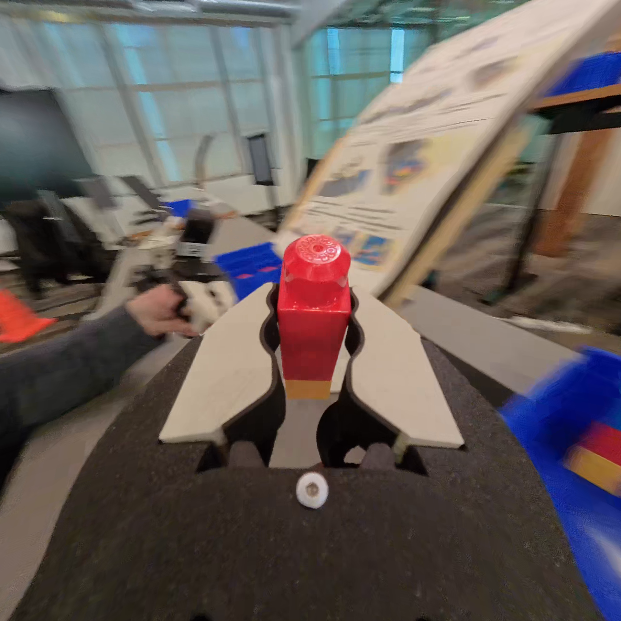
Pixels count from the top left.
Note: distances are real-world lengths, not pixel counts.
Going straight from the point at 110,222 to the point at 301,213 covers 3.50 m.
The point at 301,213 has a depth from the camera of 0.47 m.
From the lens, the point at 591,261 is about 2.02 m away.
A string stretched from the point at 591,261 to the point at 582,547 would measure 2.72 m.
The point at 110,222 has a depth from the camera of 2.99 m.
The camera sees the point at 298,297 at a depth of 0.11 m.
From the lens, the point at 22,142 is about 2.60 m away.
